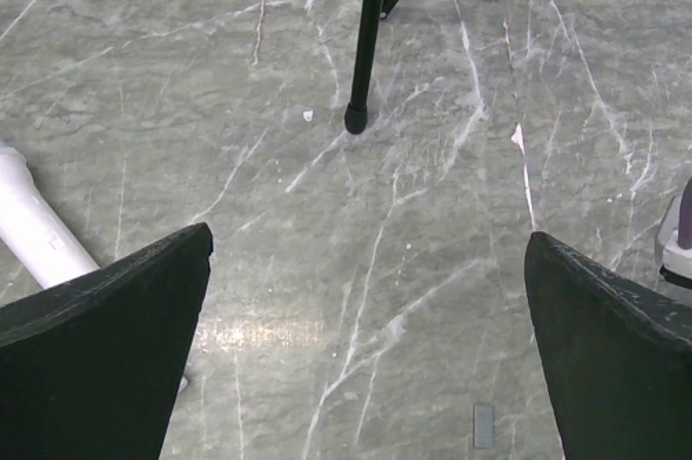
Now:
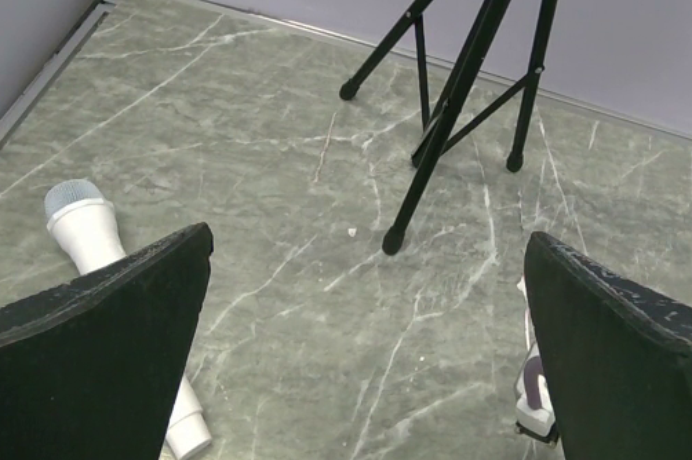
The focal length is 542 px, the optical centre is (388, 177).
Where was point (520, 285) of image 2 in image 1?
[515, 138]
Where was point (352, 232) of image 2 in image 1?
[308, 115]
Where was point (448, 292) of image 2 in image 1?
[431, 164]
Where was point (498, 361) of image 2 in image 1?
[496, 231]
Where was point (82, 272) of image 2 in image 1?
[1, 235]
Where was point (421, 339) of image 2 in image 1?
[404, 224]
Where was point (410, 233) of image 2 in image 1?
[376, 103]
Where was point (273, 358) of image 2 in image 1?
[241, 280]
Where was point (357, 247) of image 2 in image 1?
[317, 132]
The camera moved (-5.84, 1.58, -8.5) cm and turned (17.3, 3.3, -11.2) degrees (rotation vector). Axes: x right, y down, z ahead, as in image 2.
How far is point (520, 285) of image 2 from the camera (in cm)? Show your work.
In image 1: (515, 138)
Lens distortion: small
Corrected for the turn = (515, 138) rotated by (-17.3, -3.3, 11.2) degrees = (475, 326)
Parallax in x = 475 - 520 = -45 px
Pixels from centre = 475 - 388 = 87 px
Depth = (focal length × move right - pixels from centre × move ahead) / parallax = (542 × (-5.84) - 87 × (-8.5)) / (-45) = (-3165.28 - (-739.5)) / (-45) = -2425.78 / (-45) = 53.9 cm
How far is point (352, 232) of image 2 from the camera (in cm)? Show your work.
In image 1: (308, 115)
Lens distortion: small
Corrected for the turn = (308, 115) rotated by (-17.3, -3.3, 11.2) degrees = (273, 261)
Parallax in x = 273 - 352 = -79 px
Pixels from centre = 273 - 388 = -115 px
Depth = (focal length × move right - pixels from centre × move ahead) / parallax = (542 × (-5.84) - (-115) × (-8.5)) / (-79) = (-3165.28 - 977.5) / (-79) = -4142.78 / (-79) = 52.4 cm
